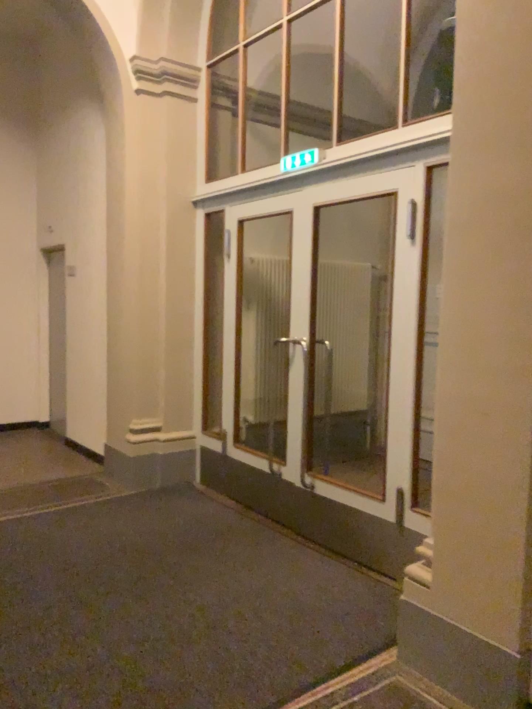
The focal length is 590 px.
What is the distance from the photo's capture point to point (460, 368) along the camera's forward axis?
2.19 metres

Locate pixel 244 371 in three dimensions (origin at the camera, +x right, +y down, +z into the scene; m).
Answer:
(-0.16, 0.18, 4.42)

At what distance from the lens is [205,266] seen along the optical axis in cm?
472

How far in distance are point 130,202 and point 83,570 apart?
276cm

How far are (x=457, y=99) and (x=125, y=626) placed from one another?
2.58 meters

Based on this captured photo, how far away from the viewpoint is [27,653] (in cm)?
244

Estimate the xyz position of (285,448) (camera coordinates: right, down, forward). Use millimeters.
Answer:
(134, 669, 3896)

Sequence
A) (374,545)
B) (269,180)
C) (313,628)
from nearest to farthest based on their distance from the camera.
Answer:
(313,628) < (374,545) < (269,180)

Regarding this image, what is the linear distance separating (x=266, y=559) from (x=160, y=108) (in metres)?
3.34

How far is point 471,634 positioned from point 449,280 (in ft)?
4.29

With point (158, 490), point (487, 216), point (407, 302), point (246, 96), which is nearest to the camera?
point (487, 216)

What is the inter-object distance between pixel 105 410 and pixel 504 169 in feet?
12.1

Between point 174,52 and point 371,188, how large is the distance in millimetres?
2274

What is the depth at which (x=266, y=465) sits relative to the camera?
4113mm

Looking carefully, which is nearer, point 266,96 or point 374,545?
point 374,545

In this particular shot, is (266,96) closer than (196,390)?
Yes

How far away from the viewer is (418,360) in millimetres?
3180

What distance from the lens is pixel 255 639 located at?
8.47 feet

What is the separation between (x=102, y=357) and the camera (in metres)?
4.82

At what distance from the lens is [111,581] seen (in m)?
3.07

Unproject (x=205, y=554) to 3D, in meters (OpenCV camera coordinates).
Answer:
(-0.35, 1.20, 3.45)

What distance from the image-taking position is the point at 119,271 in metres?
4.72

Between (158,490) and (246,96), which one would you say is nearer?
(246,96)
